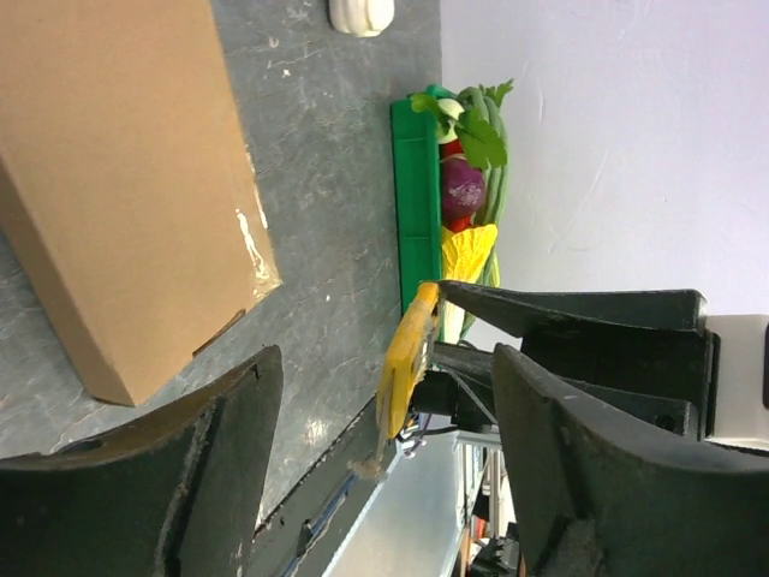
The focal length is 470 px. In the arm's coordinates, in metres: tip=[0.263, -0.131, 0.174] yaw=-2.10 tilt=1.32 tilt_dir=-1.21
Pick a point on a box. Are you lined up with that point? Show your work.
Box: at (132, 216)
Where the gripper would land if it went straight down: (80, 334)
Gap right in the picture ≈ 0.020 m
Gap up in the picture ≈ 0.053 m
Picture right, in the arm's axes = (cos(yaw), sin(yaw)) = (cos(-2.10), sin(-2.10)) = (-0.505, -0.863)
Picture up, in the arm's axes = (-sin(yaw), cos(yaw)) = (0.863, -0.505)
Move = gap right · picture right + gap up · picture up = 0.020 · (-0.505, -0.863) + 0.053 · (0.863, -0.505) = (0.036, -0.044) m
Target = tip + move = (0.263, -0.131) + (0.036, -0.044) = (0.299, -0.175) m
Distance to move = √(0.036² + (-0.044)²) = 0.057 m
Lined up (within 0.02 m)? 0.057 ≥ 0.02, so no
